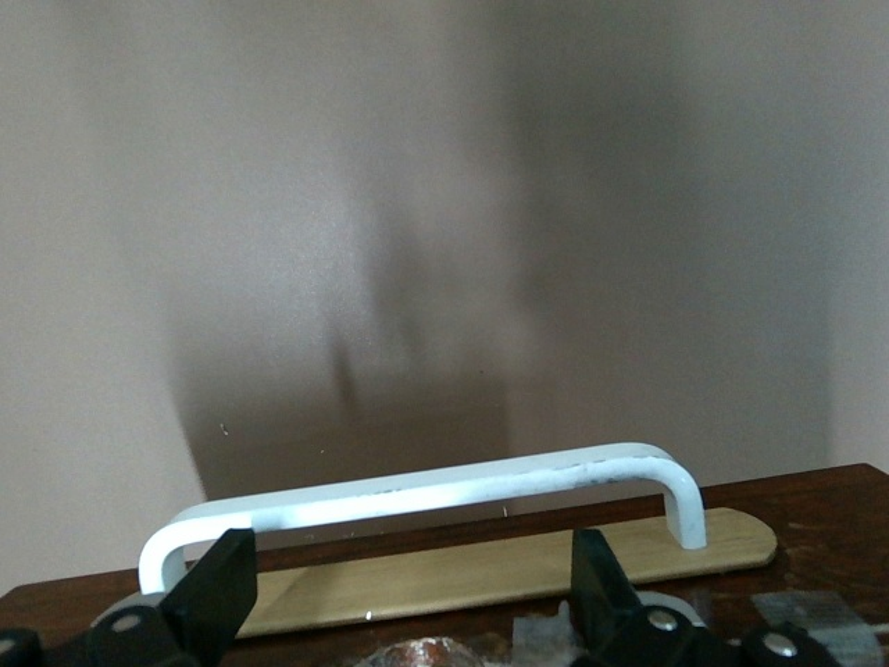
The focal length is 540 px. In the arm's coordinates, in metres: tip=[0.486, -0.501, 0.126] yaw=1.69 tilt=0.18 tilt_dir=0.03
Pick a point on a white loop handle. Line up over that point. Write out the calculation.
White loop handle: at (560, 471)
Where the gripper would land: (433, 391)
Error right in the picture ≈ 0.044 m
Error up in the picture ≈ 0.023 m (measured parallel to the ground, though from here the point appears below the landing spot)
Picture right, in the arm's axes = (cos(yaw), sin(yaw)) = (cos(1.69), sin(1.69)) = (-0.119, 0.993)
Picture up, in the arm's axes = (-sin(yaw), cos(yaw)) = (-0.993, -0.119)
Move = error right × picture right + error up × picture up = 0.044 × (-0.119, 0.993) + 0.023 × (-0.993, -0.119) = (-0.028, 0.041) m
Goal = tip + move = (0.486, -0.501) + (-0.028, 0.041) = (0.458, -0.460) m
Distance to move = √((-0.028)² + 0.041²) = 0.050 m
Already lined up (within 0.02 m)? 0.050 ≥ 0.02, so no
